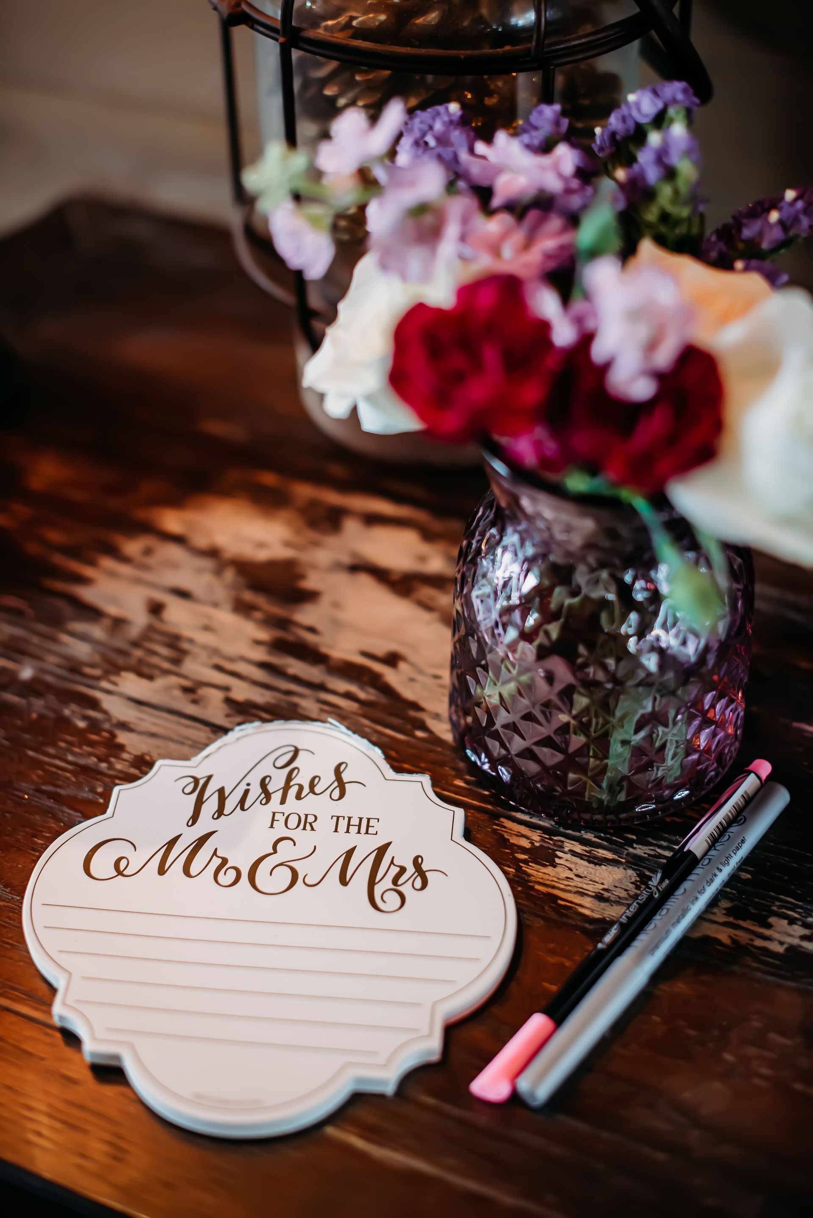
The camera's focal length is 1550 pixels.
- For a 20 cm opening, is the white scalloped card near (268, 929) narrow enough?
- yes
- How wide does the purple glass vase measure? (Unit: centimetres) Tell me briefly.
- About 8.7 cm, judging by the image.
- how far away is the purple glass vase from the camera in this shot
(Unit: centimetres) Tell me briefly.
- I'd say 39.7 cm.
- How far away does the white scalloped card near (268, 929) sit from the point where this was shot? (Unit: centimetres) Tell me briefly.
- It's 40.3 cm away.
- How far from the purple glass vase near (592, 659) is the white scalloped card near (268, 929)? (Unit: centimetres) Tell me briefly.
- I'd say 10.9 cm.
